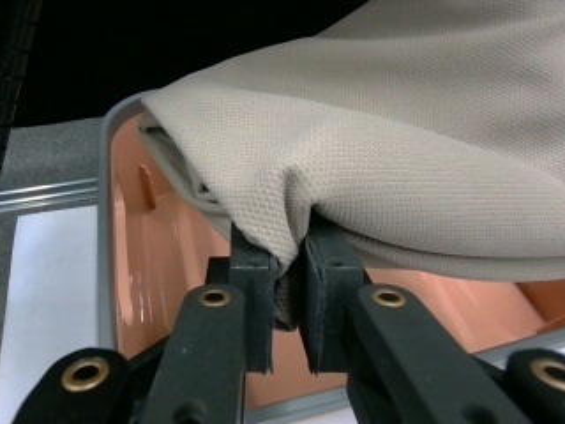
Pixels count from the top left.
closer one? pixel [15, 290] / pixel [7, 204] pixel [15, 290]
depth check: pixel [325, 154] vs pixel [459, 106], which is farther pixel [459, 106]
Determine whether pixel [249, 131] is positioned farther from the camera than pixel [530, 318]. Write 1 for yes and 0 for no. 0
